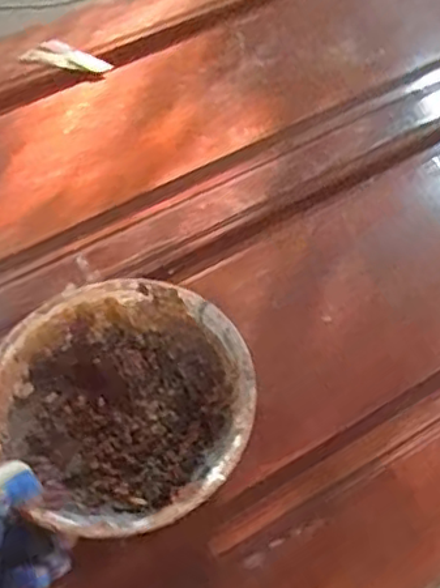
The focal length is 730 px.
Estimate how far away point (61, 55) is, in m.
0.903
